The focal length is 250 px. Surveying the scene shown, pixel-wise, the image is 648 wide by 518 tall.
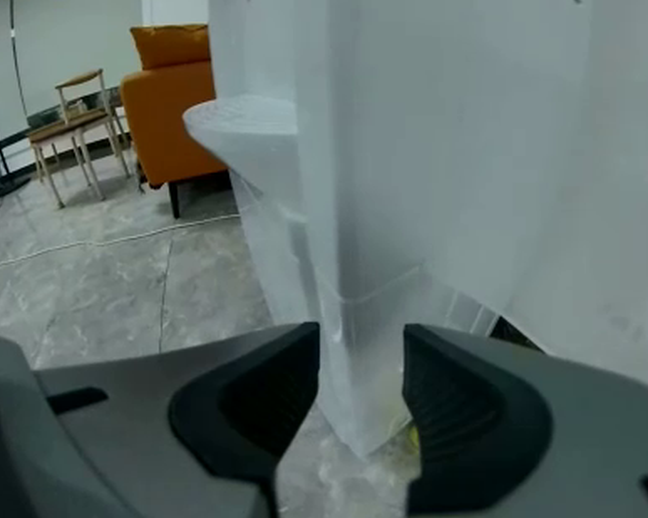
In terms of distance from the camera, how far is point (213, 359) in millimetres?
77

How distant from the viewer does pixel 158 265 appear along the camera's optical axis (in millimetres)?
729

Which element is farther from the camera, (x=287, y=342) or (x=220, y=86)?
(x=220, y=86)

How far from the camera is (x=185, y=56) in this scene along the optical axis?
23.75 inches

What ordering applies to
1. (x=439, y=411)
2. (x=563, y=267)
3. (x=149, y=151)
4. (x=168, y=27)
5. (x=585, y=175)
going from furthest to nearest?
(x=149, y=151)
(x=168, y=27)
(x=563, y=267)
(x=585, y=175)
(x=439, y=411)

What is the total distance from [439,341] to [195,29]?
39.38 inches

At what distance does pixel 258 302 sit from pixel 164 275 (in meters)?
0.32

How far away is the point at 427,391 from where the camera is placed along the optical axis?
85mm

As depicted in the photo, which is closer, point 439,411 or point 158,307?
point 439,411

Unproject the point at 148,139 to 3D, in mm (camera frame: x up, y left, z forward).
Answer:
(370, 619, 721)

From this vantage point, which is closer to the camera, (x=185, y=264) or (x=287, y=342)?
(x=287, y=342)

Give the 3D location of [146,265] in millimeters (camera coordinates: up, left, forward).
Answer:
(-42, 552, 728)

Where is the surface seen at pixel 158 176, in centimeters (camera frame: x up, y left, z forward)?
(27.0, 61.8, 82.0)

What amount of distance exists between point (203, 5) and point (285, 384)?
10.483ft

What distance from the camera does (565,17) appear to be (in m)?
0.06

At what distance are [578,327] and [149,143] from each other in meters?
1.18

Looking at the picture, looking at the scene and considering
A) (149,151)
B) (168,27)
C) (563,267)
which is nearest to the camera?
(563,267)

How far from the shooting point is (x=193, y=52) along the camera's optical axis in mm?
606

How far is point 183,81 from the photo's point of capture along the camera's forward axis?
63.7 centimetres

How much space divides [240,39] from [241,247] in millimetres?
651

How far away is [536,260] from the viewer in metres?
0.28

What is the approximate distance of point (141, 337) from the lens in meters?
0.54

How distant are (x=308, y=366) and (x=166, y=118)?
935 millimetres
